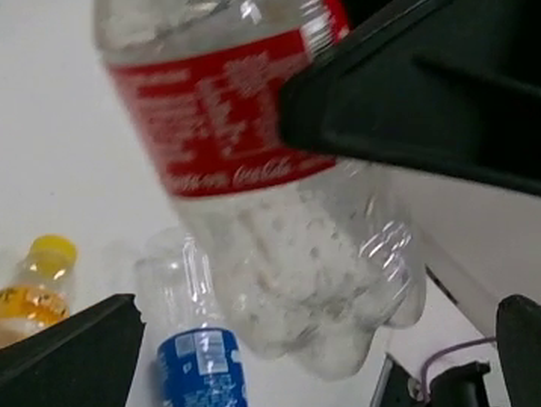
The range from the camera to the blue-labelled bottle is 18 inches.
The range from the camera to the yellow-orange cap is 17 inches.
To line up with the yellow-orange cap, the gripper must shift left.
